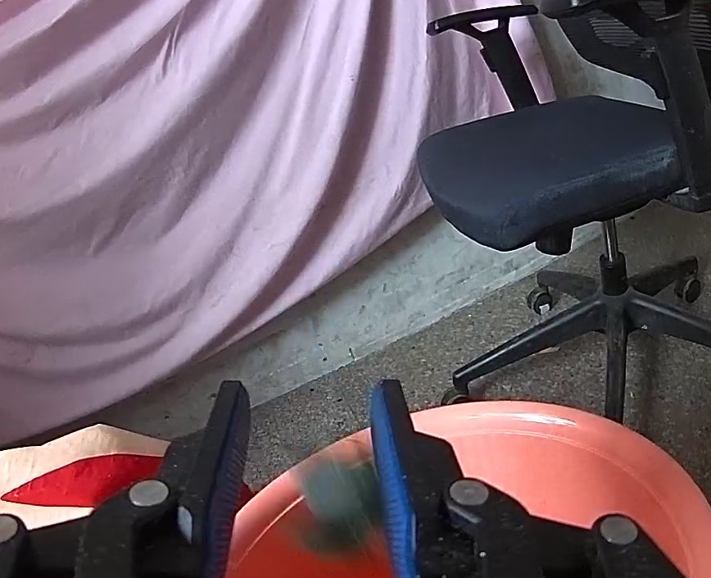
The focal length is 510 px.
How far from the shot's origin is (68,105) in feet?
2.810

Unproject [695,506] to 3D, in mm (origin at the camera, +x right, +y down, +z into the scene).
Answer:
(169, 106, 189)

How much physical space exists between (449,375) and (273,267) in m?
0.465

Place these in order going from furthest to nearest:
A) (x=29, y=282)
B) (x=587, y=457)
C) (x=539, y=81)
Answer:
(x=539, y=81) → (x=29, y=282) → (x=587, y=457)

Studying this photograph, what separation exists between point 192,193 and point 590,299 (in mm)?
811

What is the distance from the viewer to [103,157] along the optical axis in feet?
2.974

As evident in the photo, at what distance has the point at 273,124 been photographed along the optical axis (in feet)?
3.281

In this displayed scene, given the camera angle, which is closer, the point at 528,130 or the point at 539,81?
the point at 528,130

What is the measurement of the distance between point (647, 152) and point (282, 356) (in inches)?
37.50

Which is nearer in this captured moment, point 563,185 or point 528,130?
point 563,185

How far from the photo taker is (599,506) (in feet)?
0.846

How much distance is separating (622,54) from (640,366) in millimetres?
606

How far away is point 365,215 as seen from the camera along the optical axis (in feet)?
3.615

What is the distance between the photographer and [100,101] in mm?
882

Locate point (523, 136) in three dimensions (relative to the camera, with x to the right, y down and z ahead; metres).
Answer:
(0.270, -0.237, 0.741)

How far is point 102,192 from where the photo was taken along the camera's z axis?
921 mm

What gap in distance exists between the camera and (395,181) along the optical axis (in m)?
1.091

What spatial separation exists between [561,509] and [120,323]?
3.156 feet

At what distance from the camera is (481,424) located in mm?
310

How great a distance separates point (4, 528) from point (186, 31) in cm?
104.7

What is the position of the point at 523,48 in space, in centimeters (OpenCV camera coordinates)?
(39.3, -53.5, 100.4)

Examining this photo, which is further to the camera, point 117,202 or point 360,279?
point 360,279

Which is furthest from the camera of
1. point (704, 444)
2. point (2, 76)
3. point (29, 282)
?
point (29, 282)
